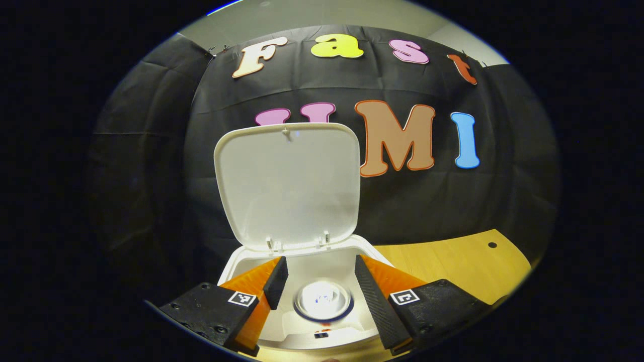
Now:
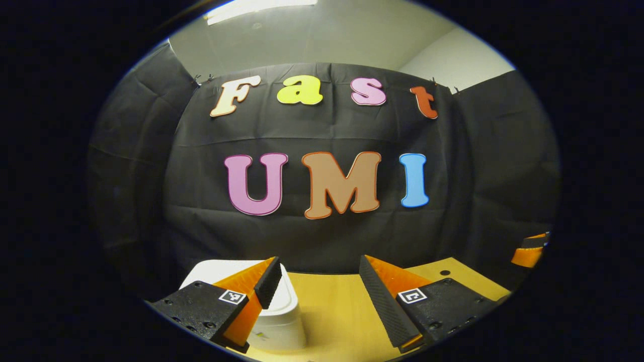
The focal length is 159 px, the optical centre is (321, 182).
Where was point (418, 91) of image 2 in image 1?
[454, 58]
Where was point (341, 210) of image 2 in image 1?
[397, 166]
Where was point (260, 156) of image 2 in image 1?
[300, 107]
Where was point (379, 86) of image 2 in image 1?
[418, 48]
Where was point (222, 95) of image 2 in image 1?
[244, 57]
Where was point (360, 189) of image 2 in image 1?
[417, 143]
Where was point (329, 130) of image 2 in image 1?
[378, 82]
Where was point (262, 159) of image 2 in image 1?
[304, 110]
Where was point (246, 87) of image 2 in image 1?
[272, 47]
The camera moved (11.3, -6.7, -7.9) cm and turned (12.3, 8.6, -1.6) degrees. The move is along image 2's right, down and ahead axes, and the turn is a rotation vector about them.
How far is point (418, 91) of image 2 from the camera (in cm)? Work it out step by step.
In image 1: (454, 58)
Lens distortion: too large to triangulate
Depth by eye ~ 61.9 cm
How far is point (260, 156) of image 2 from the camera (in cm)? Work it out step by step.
In image 1: (300, 107)
Lens distortion: too large to triangulate
Depth by eye ~ 64.0 cm
